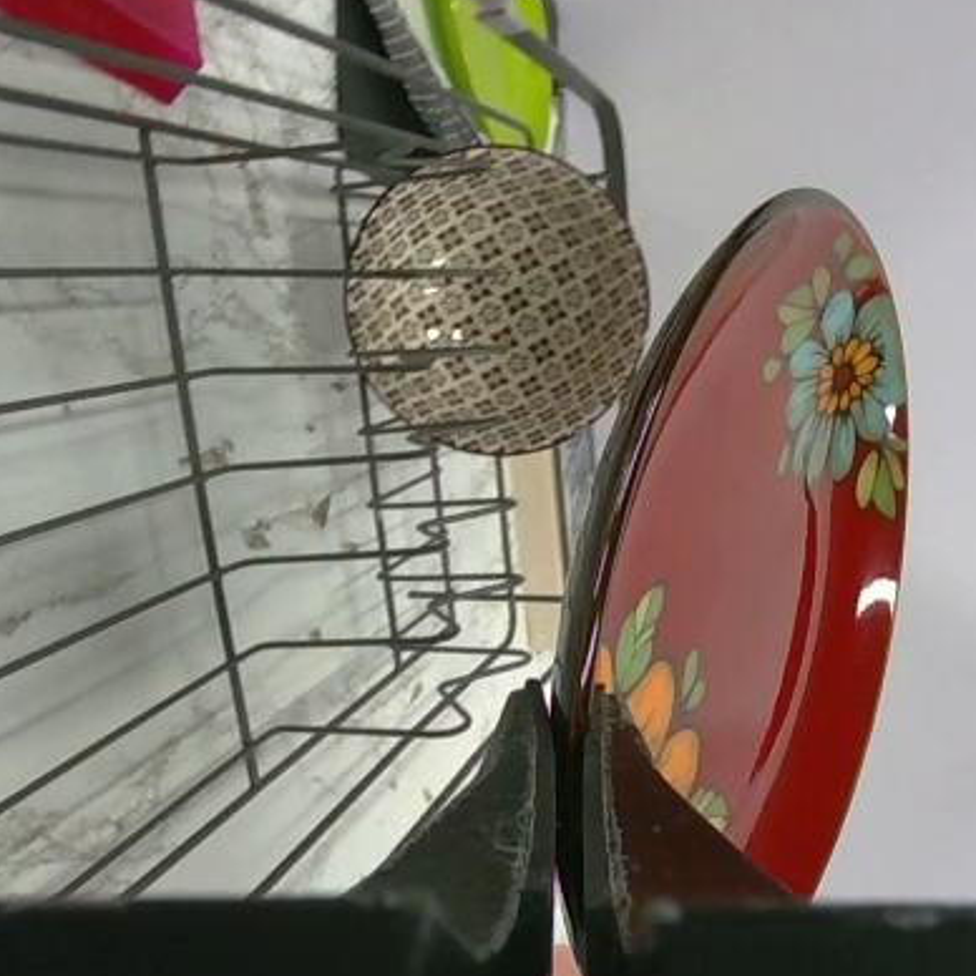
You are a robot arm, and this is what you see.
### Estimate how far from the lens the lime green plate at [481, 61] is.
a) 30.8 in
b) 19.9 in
b

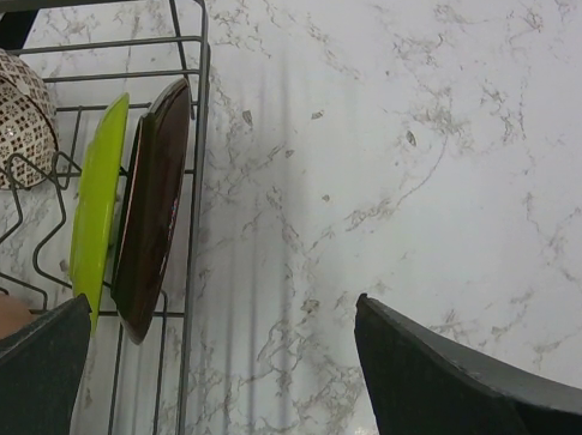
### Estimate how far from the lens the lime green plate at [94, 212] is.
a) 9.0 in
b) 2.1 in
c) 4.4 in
a

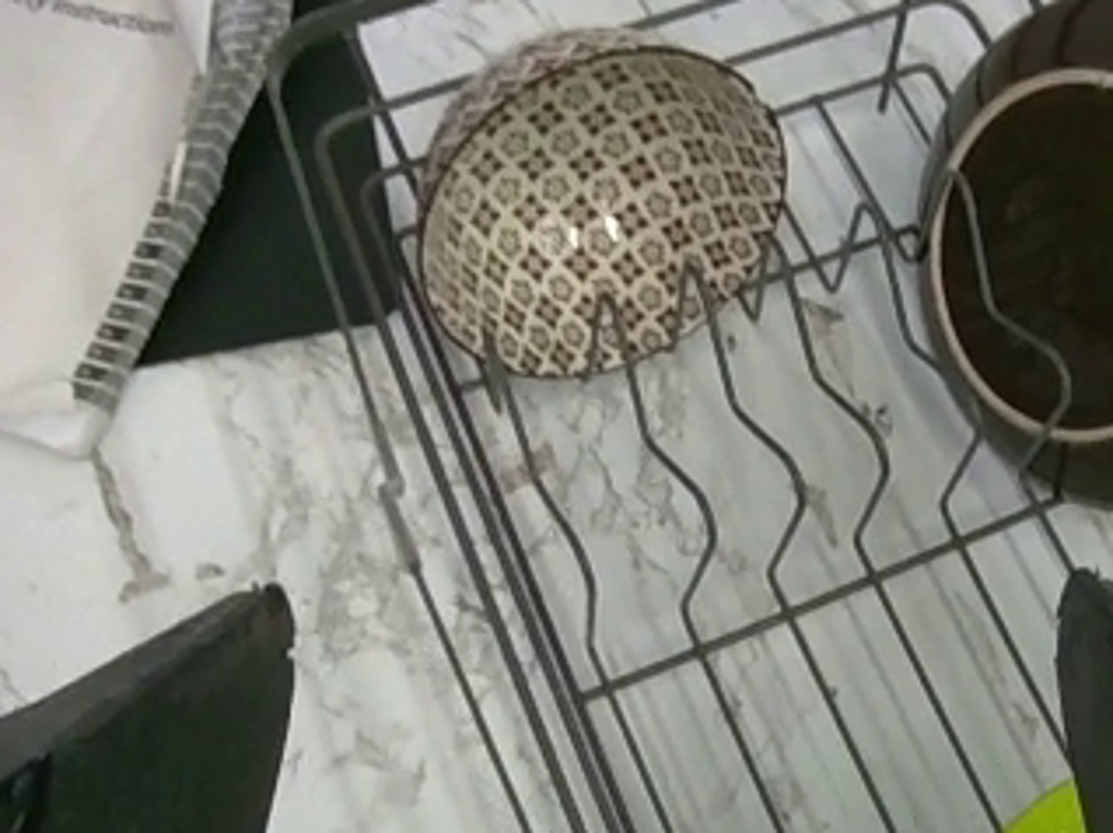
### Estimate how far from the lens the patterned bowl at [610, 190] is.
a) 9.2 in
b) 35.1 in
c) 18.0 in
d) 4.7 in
c

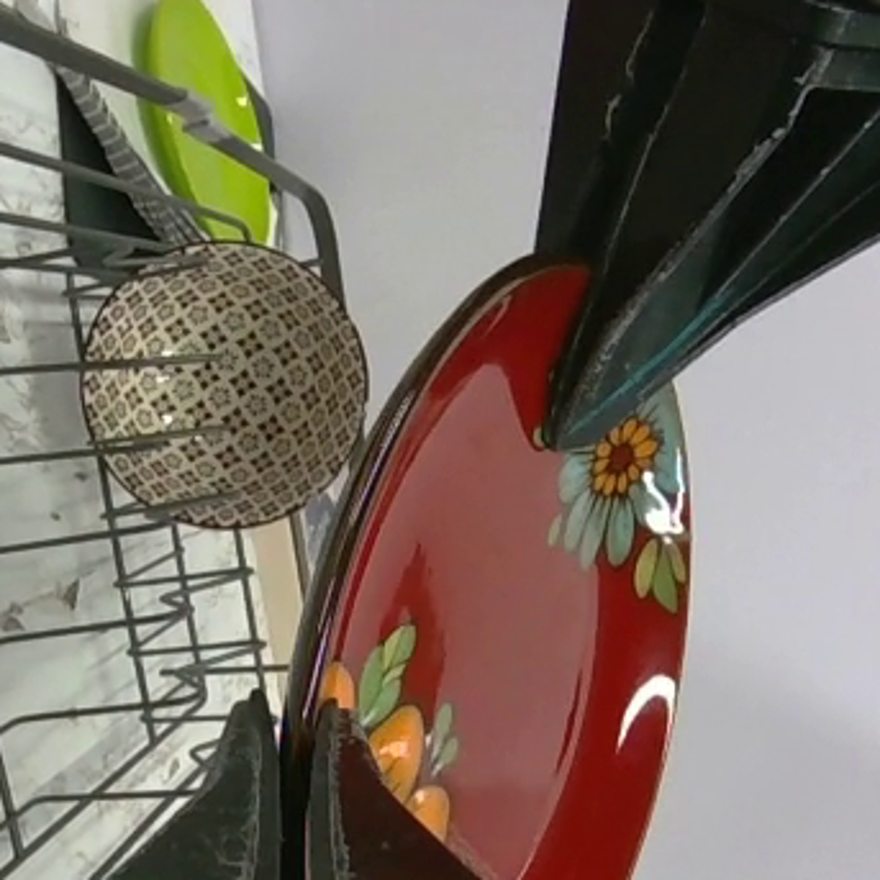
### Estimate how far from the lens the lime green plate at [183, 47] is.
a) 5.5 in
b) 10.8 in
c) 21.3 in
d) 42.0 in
c

